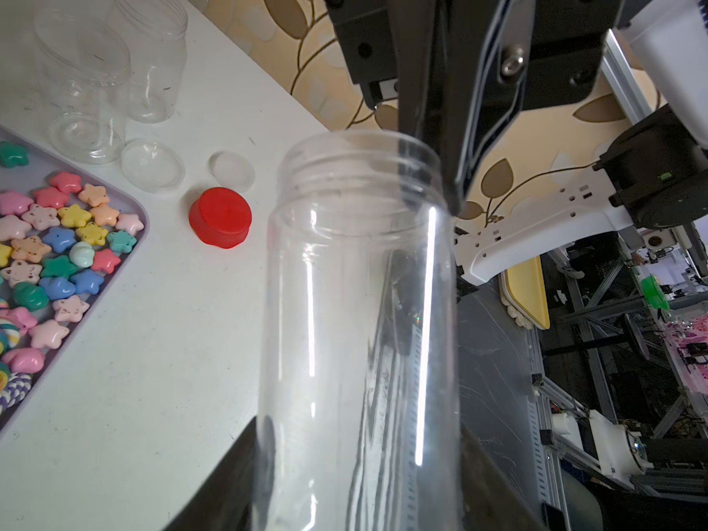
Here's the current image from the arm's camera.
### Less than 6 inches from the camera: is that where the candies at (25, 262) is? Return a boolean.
false

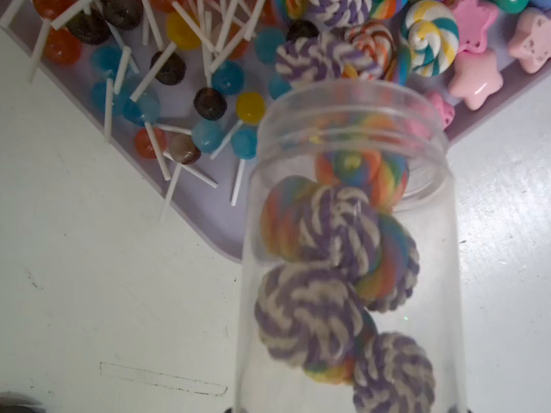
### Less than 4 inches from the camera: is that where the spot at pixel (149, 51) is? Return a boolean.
false

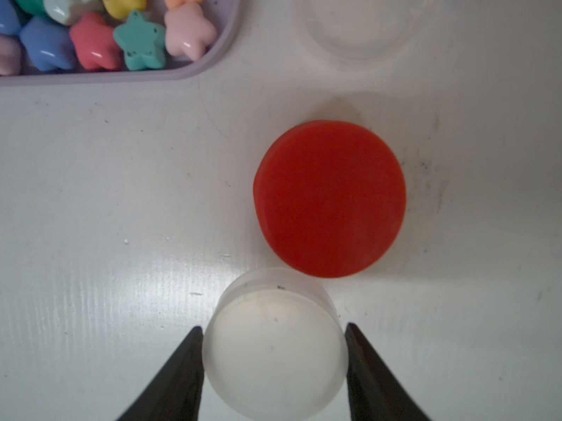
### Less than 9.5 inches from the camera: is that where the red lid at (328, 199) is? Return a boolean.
true

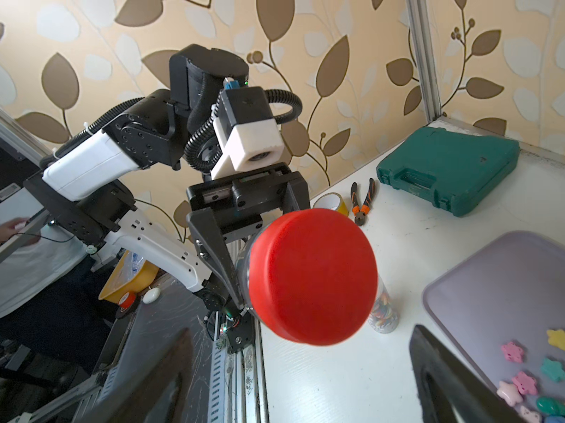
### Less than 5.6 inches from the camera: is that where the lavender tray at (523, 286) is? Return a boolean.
false

